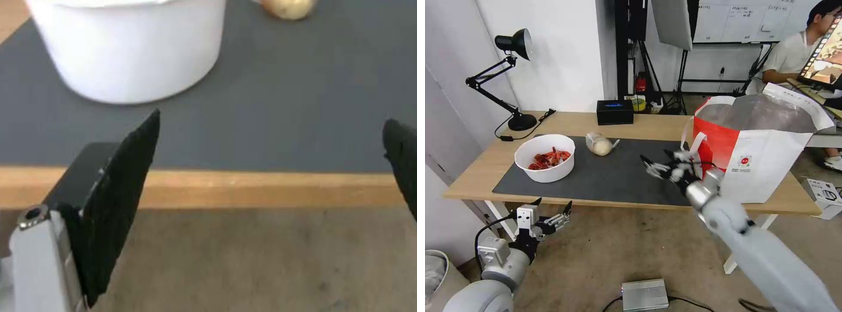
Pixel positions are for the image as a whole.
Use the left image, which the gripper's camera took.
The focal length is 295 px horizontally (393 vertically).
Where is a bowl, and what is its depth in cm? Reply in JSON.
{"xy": [118, 14], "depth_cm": 23.6}
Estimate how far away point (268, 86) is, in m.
0.34
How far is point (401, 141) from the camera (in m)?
0.11
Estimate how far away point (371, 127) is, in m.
0.30
